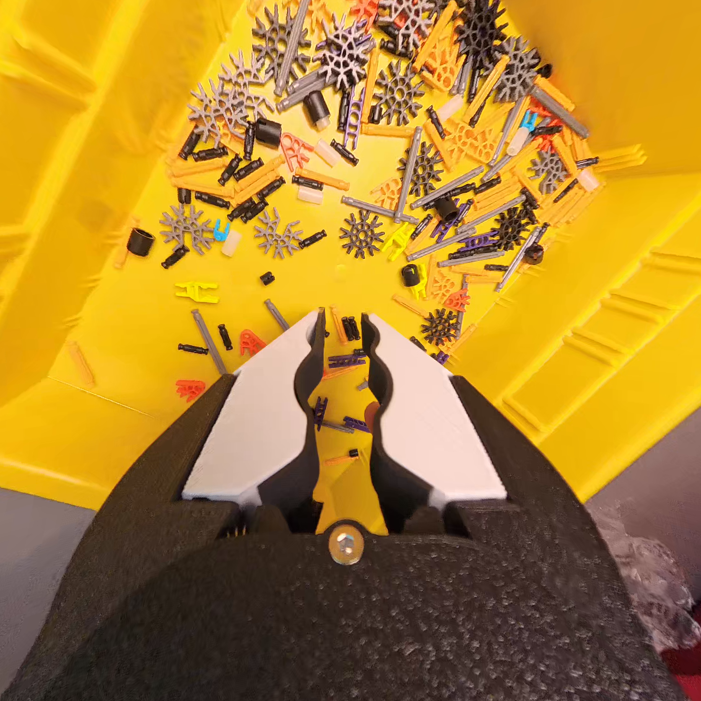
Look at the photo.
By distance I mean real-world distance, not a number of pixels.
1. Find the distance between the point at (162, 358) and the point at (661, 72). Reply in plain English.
The actual distance between the point at (162, 358) and the point at (661, 72) is close to 24.8 cm.
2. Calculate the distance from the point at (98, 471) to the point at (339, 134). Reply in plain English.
The point at (98, 471) and the point at (339, 134) sit about 18.6 cm from each other.
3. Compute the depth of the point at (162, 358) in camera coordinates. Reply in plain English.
The point at (162, 358) sits 16.3 cm from the camera.
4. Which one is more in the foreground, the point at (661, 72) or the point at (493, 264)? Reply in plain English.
Of the two, the point at (661, 72) and the point at (493, 264), the one nearest the camera is the point at (661, 72).
